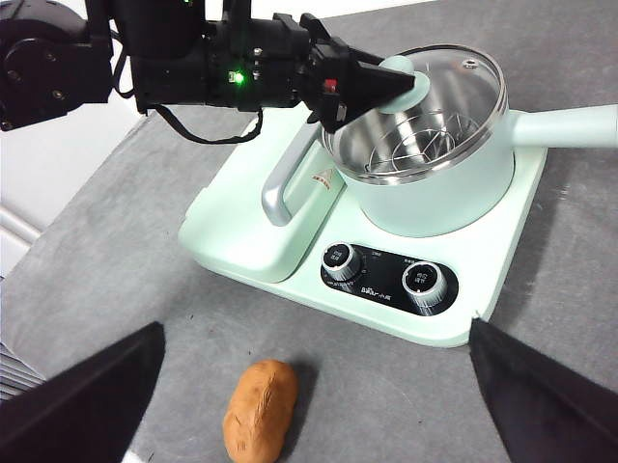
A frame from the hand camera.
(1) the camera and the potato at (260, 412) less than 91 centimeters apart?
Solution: Yes
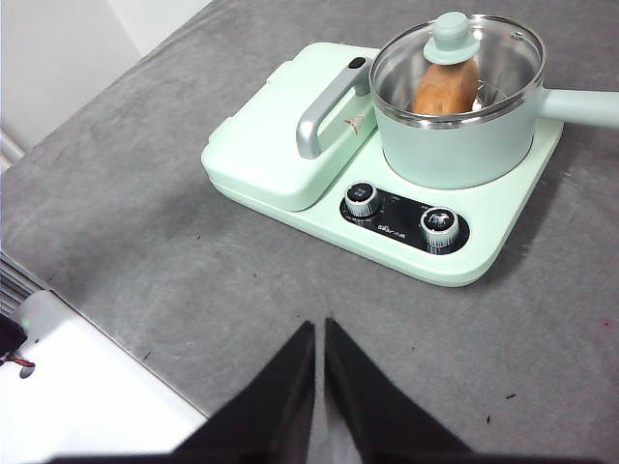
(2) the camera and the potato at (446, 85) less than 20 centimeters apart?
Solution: No
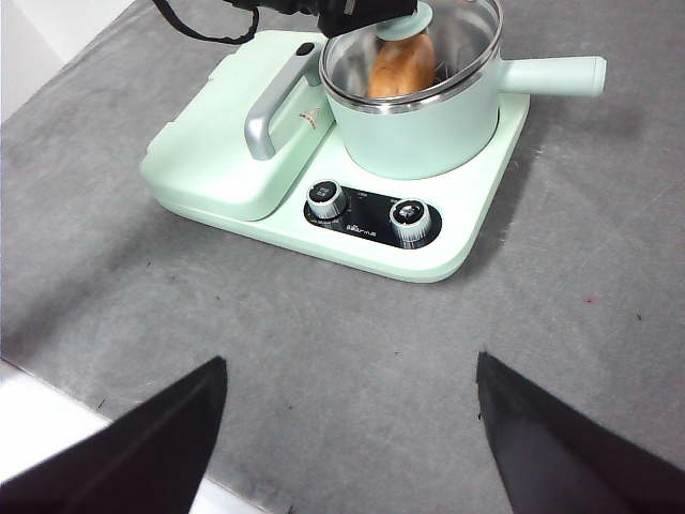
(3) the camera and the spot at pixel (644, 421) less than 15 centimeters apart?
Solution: No
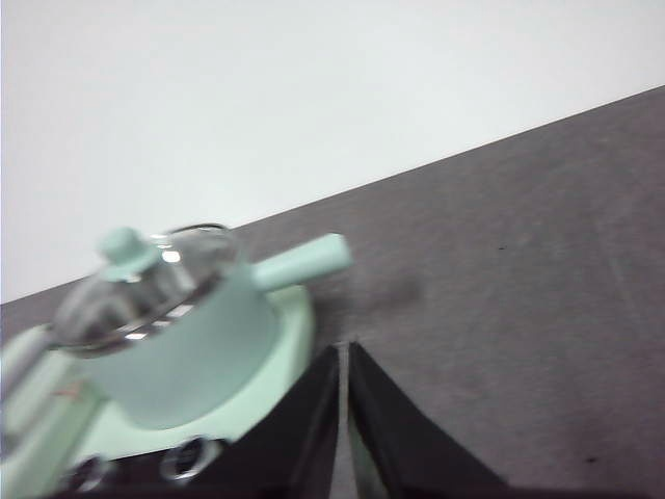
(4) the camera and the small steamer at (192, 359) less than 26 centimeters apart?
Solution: No
